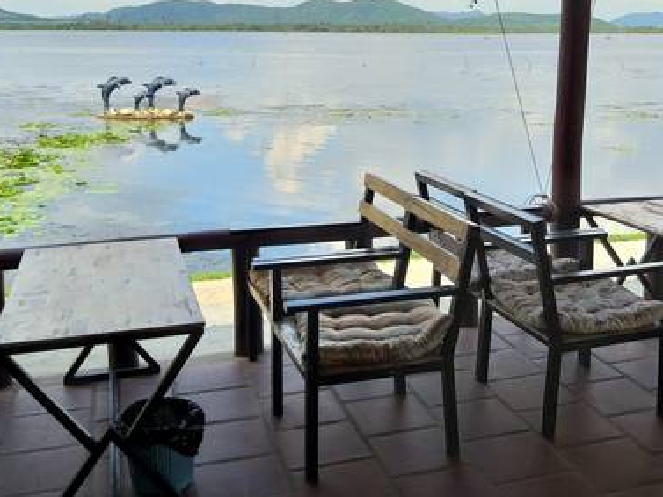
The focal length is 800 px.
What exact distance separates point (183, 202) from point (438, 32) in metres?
6.25

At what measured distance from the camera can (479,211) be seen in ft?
11.1

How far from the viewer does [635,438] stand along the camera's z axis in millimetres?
2672

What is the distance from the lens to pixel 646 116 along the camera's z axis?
17142mm

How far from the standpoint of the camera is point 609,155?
580 inches

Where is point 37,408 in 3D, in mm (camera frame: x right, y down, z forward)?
(-1054, 573, 3023)

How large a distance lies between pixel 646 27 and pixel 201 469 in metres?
5.99

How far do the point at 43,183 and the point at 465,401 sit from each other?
36.4ft

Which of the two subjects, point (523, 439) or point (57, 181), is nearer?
point (523, 439)

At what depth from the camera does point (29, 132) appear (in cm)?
1459

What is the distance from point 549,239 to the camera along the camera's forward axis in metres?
2.75

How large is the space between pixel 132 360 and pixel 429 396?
1214 millimetres

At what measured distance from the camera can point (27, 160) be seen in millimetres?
13788

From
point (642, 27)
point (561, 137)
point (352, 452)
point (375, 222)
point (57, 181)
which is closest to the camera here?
point (352, 452)

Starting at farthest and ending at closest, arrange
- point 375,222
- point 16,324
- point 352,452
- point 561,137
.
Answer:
point 561,137
point 375,222
point 352,452
point 16,324

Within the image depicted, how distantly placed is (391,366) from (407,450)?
0.35 metres

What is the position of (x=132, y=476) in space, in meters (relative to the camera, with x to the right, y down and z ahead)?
(-0.57, 0.65, 2.39)

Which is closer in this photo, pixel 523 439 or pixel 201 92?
pixel 523 439

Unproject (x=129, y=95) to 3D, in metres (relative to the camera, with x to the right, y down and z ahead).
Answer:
(-3.83, -2.92, 15.38)

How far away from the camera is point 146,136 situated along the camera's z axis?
14.1 m

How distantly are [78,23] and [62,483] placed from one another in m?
5.90

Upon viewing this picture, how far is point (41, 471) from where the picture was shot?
2.58m

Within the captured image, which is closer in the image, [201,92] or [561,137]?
[561,137]
